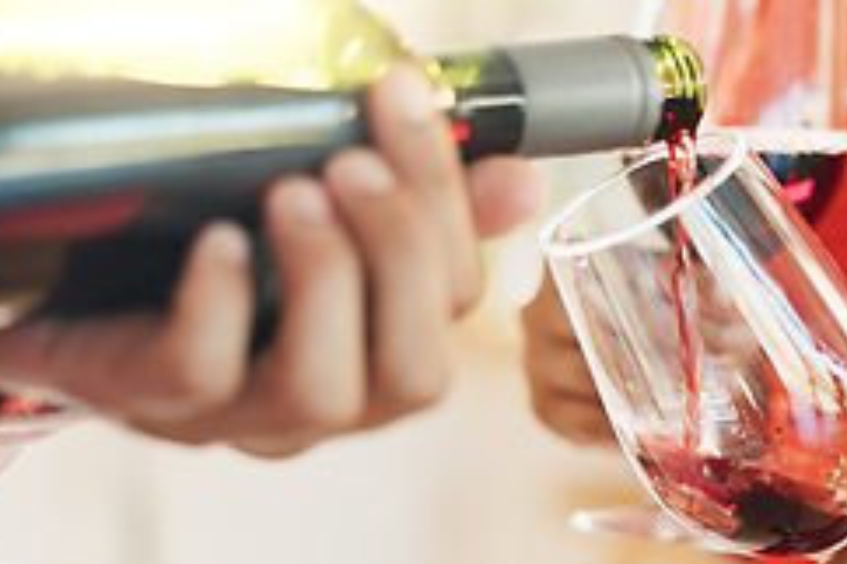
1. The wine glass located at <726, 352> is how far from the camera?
718 millimetres
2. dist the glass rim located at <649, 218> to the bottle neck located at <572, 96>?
41 millimetres
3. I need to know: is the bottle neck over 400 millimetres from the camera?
Yes
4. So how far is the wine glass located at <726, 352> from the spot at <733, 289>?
17 millimetres
